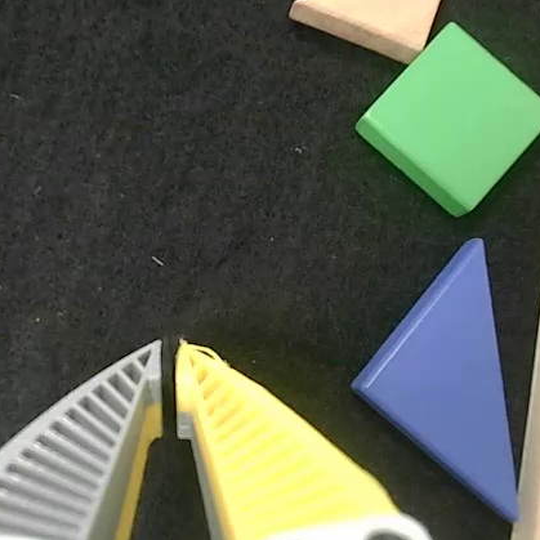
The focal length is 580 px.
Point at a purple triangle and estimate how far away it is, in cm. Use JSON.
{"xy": [453, 380], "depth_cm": 13.3}
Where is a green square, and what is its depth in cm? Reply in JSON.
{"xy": [458, 115], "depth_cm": 14.1}
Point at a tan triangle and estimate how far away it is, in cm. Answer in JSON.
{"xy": [375, 7], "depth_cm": 14.5}
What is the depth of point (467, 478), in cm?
13.2
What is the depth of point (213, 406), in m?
0.109
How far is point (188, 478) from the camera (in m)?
0.135
